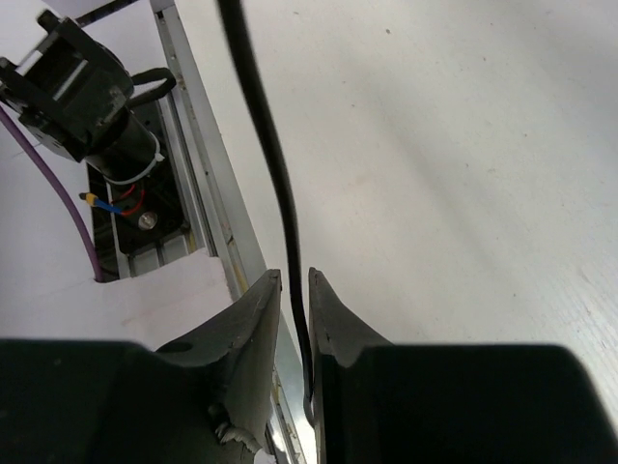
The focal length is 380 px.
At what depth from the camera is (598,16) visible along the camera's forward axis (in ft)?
1.142

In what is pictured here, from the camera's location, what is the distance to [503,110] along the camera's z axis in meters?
0.331

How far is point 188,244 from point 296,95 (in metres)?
0.189

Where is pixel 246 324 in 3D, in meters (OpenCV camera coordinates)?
(-0.015, 0.021, 0.092)

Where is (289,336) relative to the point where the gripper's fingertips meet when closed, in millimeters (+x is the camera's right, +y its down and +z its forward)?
(-9, 61, 145)

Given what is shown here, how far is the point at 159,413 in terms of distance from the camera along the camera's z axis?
0.038m

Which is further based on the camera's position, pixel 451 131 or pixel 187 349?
pixel 451 131

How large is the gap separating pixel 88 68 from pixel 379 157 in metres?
0.241

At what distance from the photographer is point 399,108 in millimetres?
357

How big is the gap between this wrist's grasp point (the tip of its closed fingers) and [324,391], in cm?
9.9

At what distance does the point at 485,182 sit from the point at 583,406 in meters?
0.306

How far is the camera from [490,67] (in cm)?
35.3

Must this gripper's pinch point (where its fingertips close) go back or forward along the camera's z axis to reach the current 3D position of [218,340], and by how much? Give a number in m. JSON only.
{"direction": "back", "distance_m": 0.069}

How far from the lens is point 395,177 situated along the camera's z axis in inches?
12.94

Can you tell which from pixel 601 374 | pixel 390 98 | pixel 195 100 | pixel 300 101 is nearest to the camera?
pixel 601 374

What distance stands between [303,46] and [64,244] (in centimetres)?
33.2

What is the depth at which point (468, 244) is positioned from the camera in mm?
290

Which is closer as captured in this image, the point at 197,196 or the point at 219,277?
the point at 219,277

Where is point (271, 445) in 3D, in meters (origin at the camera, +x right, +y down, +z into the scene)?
(-0.027, 0.148, 0.268)

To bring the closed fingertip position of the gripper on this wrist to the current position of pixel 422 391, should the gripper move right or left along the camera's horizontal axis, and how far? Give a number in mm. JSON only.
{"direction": "right", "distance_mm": 16}

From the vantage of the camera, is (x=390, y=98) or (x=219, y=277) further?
(x=390, y=98)

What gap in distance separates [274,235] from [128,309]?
147mm

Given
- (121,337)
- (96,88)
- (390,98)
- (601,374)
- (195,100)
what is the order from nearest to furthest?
(601,374) → (96,88) → (121,337) → (390,98) → (195,100)

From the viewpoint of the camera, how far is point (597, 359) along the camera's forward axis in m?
0.241

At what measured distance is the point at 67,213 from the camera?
0.402 meters

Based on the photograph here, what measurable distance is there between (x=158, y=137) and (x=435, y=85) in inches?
11.28

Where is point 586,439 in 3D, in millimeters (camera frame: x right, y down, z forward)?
(22, 16, 30)
